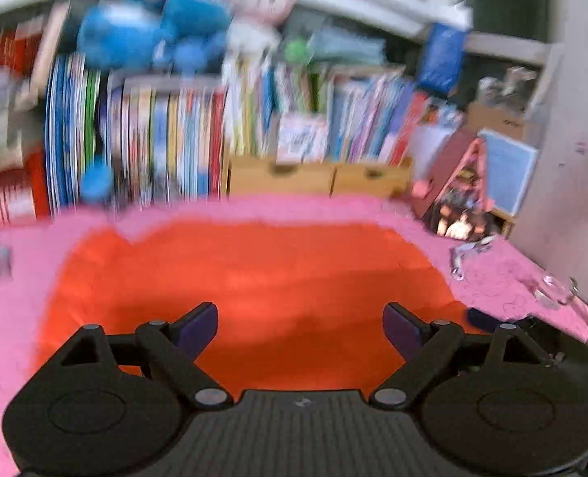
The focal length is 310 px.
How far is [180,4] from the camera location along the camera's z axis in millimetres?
386

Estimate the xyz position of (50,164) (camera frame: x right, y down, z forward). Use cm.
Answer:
(-42.9, -12.8, 39.7)

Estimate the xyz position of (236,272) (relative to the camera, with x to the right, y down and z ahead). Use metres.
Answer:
(-0.050, 0.030, 0.260)

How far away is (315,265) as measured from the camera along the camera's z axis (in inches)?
11.48

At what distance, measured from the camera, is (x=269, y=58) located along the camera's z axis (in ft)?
1.821

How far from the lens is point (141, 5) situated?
37.5 centimetres

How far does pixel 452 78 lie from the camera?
62.8 centimetres

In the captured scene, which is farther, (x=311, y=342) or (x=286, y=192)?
(x=286, y=192)

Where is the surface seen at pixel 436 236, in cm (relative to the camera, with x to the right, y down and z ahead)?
(30.1, -0.3, 60.0)

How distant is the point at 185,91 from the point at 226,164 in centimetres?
16.3

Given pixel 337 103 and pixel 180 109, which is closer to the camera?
pixel 180 109

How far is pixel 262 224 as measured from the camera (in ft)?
1.192

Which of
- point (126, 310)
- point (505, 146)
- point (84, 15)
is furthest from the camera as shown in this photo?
point (505, 146)

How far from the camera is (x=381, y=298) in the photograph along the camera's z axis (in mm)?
277

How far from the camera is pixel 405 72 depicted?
0.722 m

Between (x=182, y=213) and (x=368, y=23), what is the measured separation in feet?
2.314

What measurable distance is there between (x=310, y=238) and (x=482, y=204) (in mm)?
491

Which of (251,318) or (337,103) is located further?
(337,103)

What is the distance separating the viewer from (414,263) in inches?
13.19

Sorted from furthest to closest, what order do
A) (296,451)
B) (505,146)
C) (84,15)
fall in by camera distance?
(505,146) → (84,15) → (296,451)

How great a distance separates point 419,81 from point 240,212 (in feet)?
1.843

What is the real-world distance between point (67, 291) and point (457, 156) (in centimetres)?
70.2

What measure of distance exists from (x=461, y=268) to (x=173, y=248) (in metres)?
0.464
